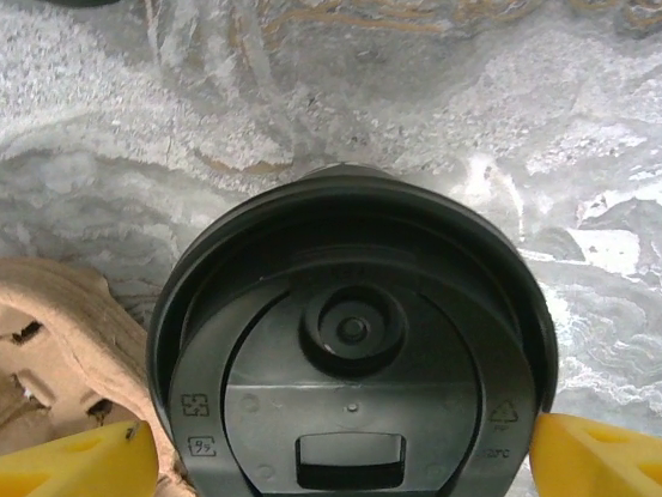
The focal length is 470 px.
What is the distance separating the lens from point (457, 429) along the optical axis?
0.087m

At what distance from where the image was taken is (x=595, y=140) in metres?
0.188

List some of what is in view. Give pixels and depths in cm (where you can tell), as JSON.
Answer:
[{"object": "takeout coffee", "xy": [350, 407], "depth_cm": 8.5}, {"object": "loose cup tray", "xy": [38, 335]}, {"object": "table", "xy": [432, 120], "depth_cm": 18.7}]

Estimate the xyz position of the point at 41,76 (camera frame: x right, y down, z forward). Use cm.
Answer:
(-11.3, -6.7, 18.5)

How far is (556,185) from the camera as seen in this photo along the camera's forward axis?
19.4 cm

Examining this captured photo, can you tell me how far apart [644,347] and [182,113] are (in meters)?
0.236

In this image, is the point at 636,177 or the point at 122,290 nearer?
the point at 636,177

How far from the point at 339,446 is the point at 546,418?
40 millimetres

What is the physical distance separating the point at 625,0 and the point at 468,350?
0.538 ft

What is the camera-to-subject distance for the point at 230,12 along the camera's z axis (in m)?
0.176

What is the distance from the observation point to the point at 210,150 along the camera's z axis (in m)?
0.193

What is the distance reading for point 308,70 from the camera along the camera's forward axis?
0.596 feet

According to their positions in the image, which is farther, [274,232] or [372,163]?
[372,163]

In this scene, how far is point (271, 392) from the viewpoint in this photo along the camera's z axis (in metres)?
0.084

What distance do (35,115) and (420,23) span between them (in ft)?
0.511

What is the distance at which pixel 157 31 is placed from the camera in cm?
17.8

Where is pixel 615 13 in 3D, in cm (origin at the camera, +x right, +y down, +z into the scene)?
(10.6, -8.7, 17.3)

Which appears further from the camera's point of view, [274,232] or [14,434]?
[14,434]
